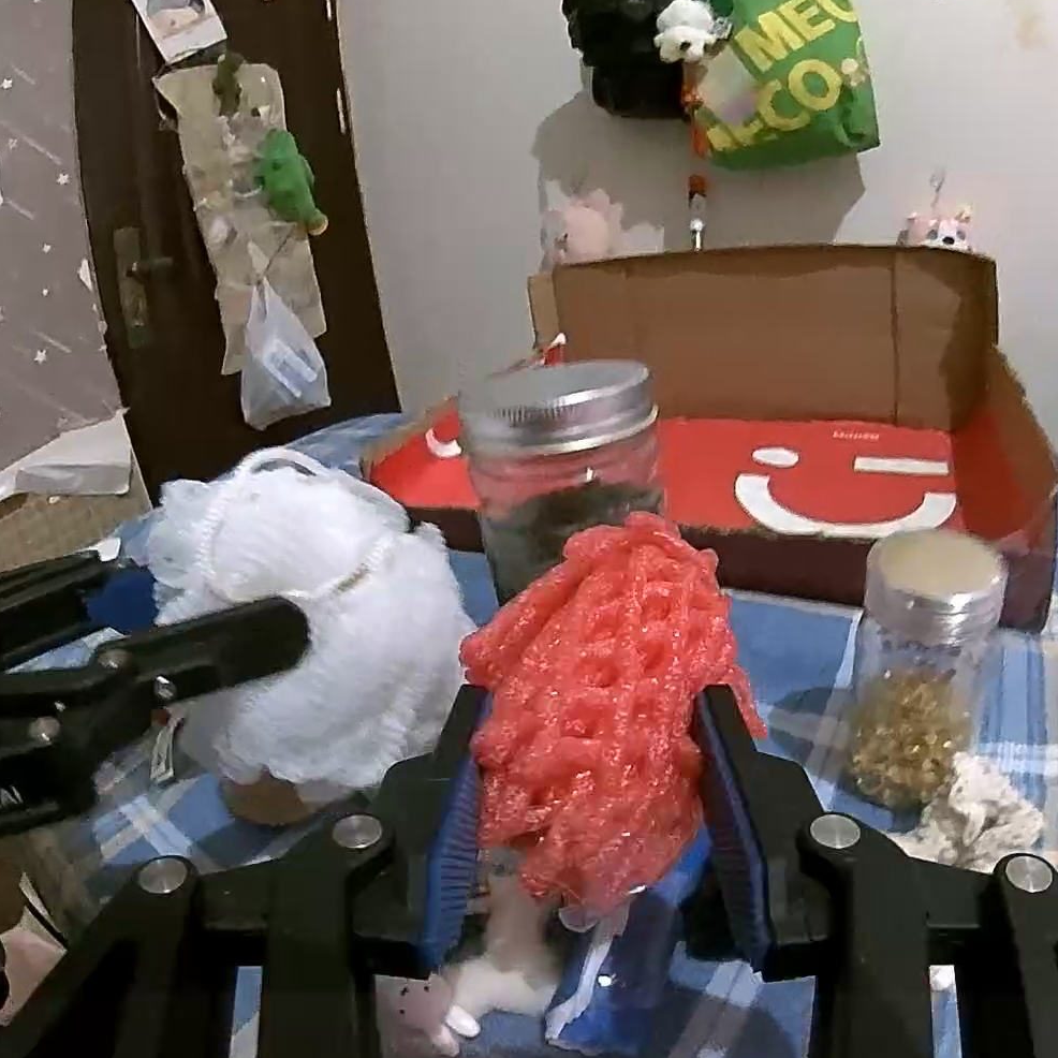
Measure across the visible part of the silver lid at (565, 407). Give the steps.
Real size ≈ 5.2 cm
Edge pixels: (460, 420), (652, 397)
Apparent size = √((652 − 460)² + (420 − 397)²) = 193 px
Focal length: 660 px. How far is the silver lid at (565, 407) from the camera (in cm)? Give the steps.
Depth = focal length × real size / apparent size = 660 × 5.2 / 193 = 17.8 cm
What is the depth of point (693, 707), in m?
0.11
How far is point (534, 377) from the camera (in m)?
0.20
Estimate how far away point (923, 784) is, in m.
0.17
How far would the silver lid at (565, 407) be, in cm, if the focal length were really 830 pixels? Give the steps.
Depth = focal length × real size / apparent size = 830 × 5.2 / 193 = 22.4 cm
